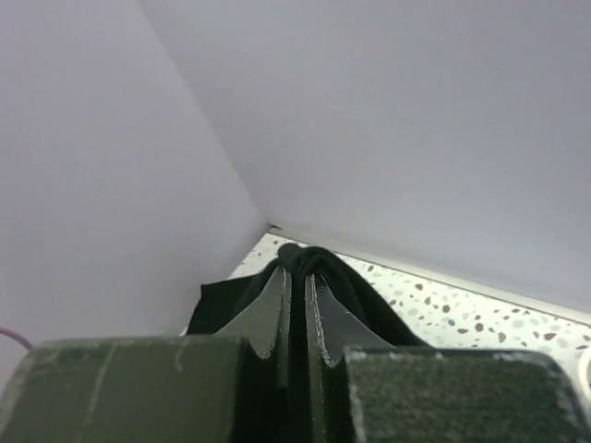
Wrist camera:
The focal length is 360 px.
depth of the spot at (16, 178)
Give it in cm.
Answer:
65.2 centimetres
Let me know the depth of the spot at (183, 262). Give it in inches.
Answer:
37.7 inches
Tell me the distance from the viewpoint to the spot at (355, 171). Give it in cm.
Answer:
73.8 centimetres
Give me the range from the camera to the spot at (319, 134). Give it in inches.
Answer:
28.6 inches
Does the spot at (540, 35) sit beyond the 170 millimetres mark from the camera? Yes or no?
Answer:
yes
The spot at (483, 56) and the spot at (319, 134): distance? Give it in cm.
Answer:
33.9 centimetres
